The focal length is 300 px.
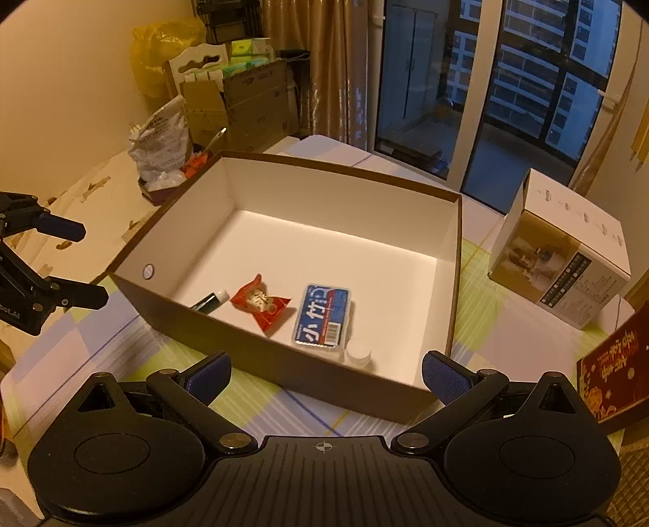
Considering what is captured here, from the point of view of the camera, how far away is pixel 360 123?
151.9 centimetres

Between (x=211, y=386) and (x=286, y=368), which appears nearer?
(x=211, y=386)

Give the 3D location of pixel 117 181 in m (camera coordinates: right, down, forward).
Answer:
(-0.936, -0.448, 1.093)

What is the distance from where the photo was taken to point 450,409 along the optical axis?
0.224ft

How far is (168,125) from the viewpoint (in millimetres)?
906

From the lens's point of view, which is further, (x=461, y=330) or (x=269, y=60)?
(x=269, y=60)

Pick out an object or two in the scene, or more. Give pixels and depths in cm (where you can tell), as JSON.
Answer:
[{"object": "small white bottle", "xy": [358, 351], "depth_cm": 28.7}, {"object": "red card", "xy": [613, 377]}, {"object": "dark green tube", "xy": [209, 302], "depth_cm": 36.0}, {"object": "red candy packet", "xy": [260, 304], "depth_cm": 34.2}, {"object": "blue-labelled clear case", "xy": [323, 320]}]

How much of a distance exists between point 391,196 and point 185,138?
0.974 m

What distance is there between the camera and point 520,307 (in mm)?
362

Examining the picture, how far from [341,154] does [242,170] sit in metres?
0.259

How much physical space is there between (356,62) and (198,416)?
1639 millimetres

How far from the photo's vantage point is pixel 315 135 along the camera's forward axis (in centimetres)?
64.6

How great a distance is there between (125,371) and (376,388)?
30.8 cm

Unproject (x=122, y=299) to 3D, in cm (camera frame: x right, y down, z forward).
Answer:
(-29.9, 2.8, 37.7)

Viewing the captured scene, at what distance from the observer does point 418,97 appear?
167.4cm

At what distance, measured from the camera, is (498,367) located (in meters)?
0.313

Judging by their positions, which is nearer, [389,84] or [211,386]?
[211,386]

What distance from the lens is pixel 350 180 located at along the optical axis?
0.366 metres
